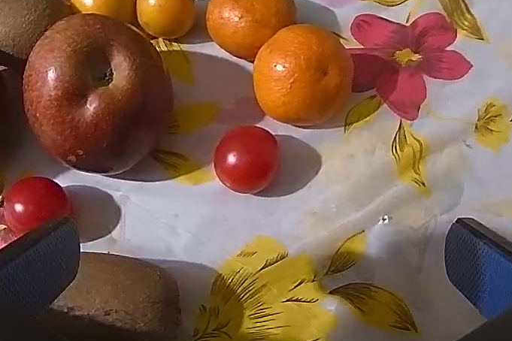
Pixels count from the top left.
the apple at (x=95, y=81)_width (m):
0.07
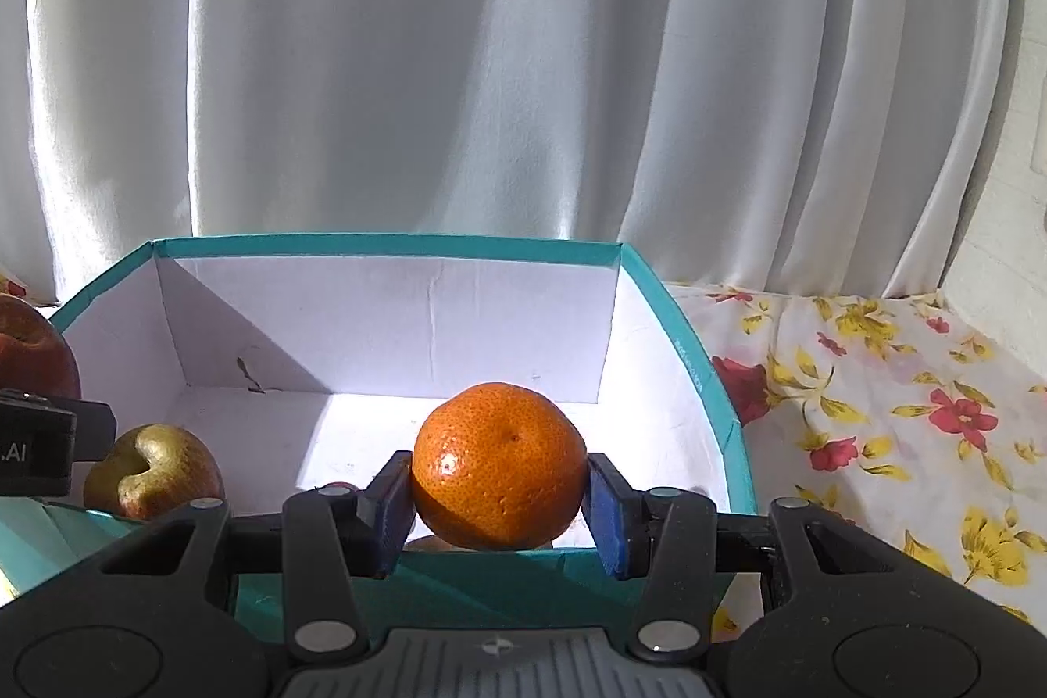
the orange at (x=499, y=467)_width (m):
0.04
